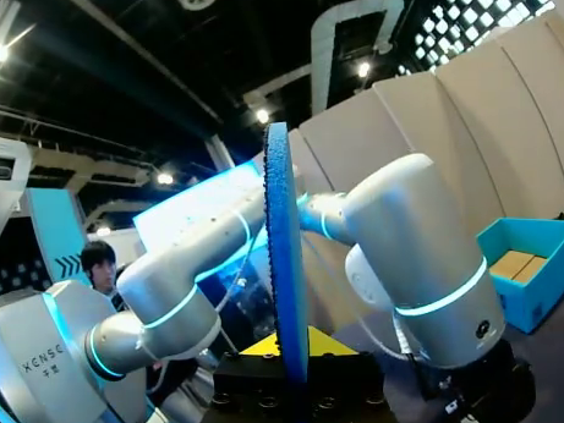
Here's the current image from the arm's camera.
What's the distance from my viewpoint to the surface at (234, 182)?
Its depth is about 1.95 m.

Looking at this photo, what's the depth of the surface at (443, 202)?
0.17 m, roughly.

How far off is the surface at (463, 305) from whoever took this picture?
It's 0.15 m away.

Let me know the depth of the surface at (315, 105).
Its depth is about 5.38 m.

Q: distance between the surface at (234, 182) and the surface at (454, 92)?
Around 2.10 m.

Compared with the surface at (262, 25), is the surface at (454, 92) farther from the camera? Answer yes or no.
no

